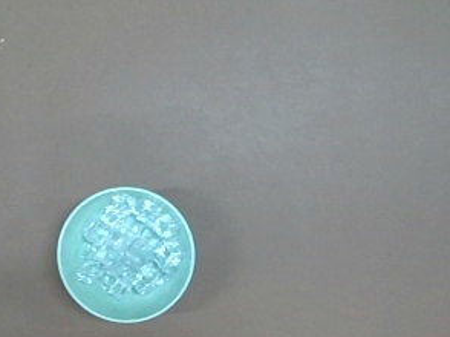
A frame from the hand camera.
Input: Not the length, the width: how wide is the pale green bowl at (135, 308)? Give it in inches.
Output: 5.3 inches
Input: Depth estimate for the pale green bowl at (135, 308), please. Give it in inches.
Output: 23.9 inches
